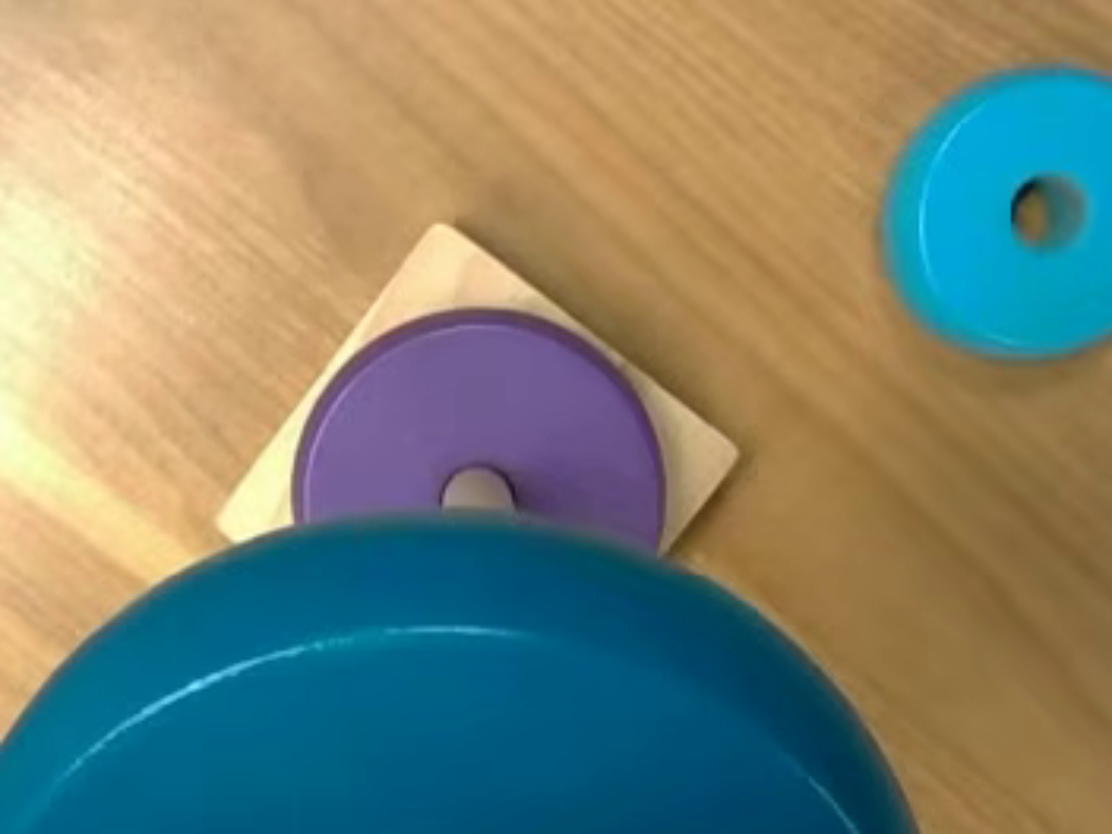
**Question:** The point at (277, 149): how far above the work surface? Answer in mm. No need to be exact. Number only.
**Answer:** 0

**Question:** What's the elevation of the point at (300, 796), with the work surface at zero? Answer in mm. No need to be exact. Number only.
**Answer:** 223

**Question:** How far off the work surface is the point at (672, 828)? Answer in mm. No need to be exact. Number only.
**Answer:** 223

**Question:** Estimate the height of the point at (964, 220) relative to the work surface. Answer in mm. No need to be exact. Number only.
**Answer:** 19

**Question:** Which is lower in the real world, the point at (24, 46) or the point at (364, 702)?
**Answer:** point at (24, 46)

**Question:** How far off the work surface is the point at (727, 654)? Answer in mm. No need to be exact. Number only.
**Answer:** 220

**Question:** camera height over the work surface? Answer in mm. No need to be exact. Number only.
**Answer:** 286

